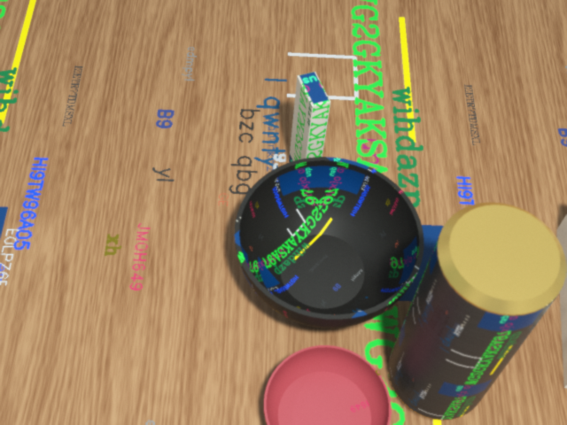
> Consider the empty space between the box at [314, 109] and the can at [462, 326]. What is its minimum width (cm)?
11.1 cm.
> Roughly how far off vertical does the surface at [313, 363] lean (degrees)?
33 deg.
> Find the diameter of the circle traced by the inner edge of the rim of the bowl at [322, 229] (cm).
9.7 cm.
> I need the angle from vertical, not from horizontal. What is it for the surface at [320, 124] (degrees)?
0 deg.
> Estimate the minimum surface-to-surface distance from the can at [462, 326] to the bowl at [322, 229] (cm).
0.9 cm.
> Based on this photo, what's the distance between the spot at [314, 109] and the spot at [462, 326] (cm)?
15.6 cm.
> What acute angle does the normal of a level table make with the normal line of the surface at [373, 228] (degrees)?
49 deg.
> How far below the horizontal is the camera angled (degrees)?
57 deg.
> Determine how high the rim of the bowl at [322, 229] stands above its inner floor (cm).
4.2 cm.
